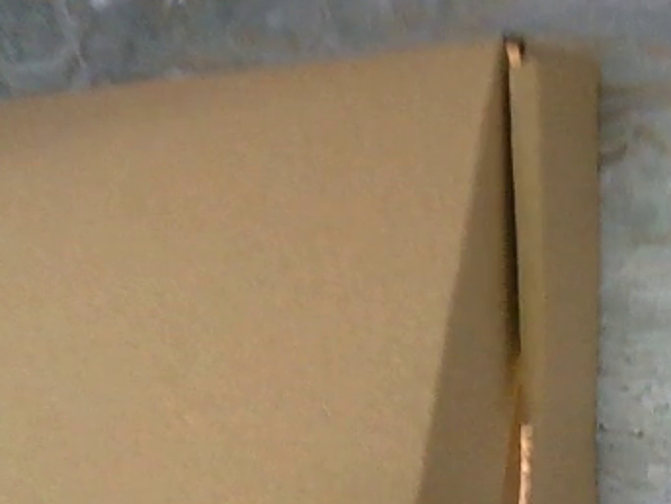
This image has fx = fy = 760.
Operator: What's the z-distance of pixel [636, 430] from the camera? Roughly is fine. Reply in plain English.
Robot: Pixel [636, 430] has a depth from the camera of 16 cm.
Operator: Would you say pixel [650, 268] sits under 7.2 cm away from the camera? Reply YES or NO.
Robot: NO
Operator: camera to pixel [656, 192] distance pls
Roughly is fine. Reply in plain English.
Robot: In camera coordinates, pixel [656, 192] has a depth of 15 cm.
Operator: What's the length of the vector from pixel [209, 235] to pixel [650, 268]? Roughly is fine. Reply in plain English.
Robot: The segment joining pixel [209, 235] and pixel [650, 268] has a length of 9 cm.
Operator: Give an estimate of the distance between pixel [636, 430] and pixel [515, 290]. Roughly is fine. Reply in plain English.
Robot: Pixel [515, 290] lies at a distance from pixel [636, 430] of about 6 cm.
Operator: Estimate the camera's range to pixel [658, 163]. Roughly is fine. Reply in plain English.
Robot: In this image, the depth of pixel [658, 163] is roughly 15 cm.
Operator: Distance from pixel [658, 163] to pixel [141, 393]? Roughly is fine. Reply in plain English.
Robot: Between pixel [141, 393] and pixel [658, 163], the distance is 11 cm.
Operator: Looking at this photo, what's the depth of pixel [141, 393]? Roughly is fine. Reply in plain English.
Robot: The distance from the camera to pixel [141, 393] comes out to 15 cm.
